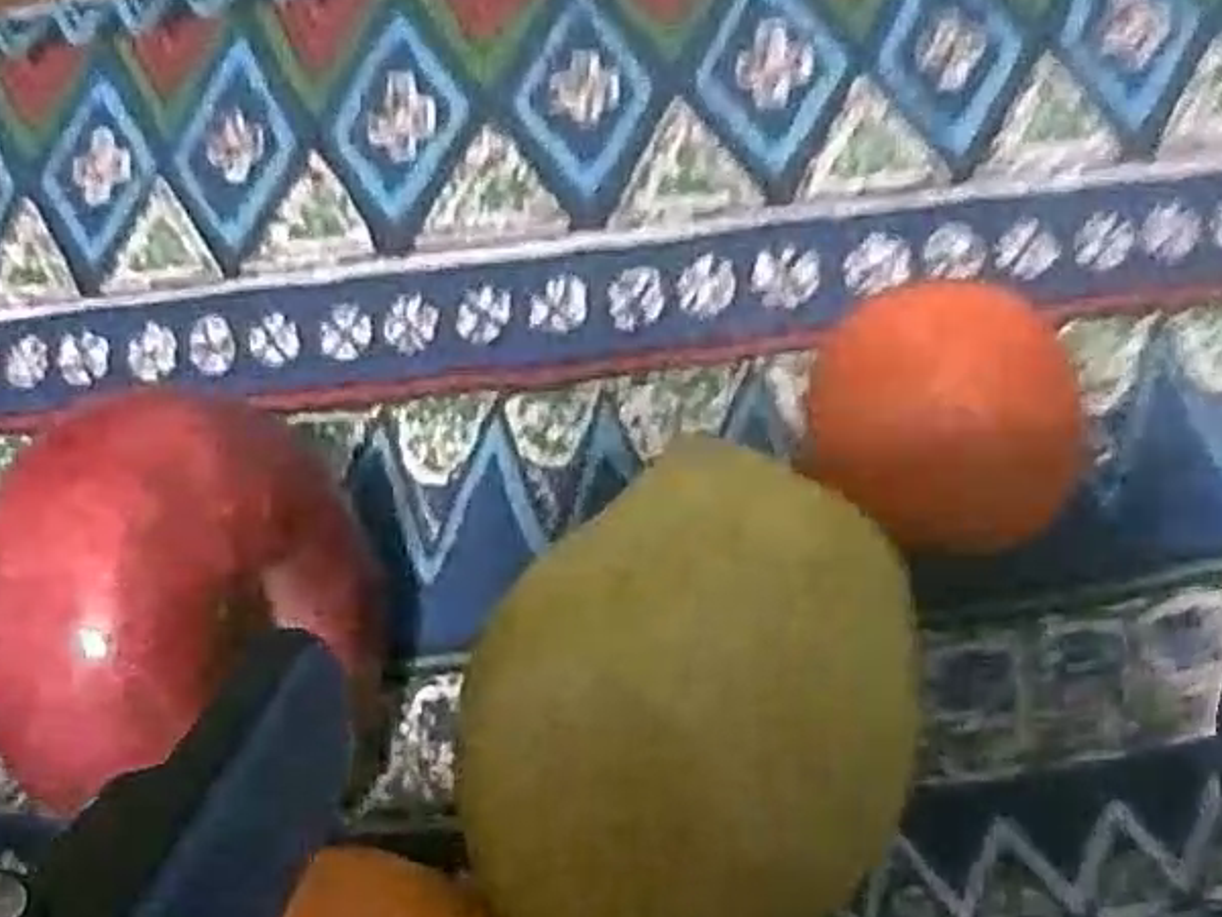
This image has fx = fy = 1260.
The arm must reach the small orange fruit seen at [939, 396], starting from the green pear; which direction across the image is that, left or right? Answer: Right
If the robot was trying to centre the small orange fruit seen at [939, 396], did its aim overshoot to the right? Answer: No
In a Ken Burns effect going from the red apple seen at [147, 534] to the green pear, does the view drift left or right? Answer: Right
